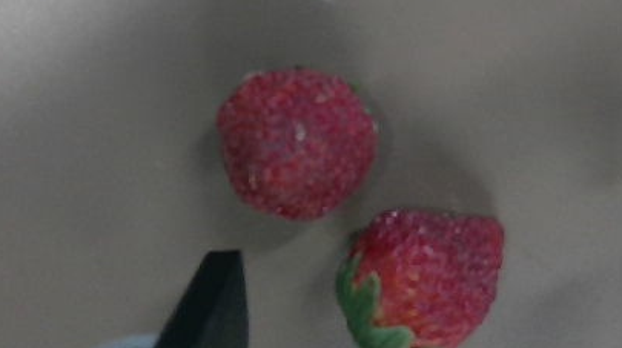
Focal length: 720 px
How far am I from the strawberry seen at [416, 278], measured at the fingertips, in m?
0.024

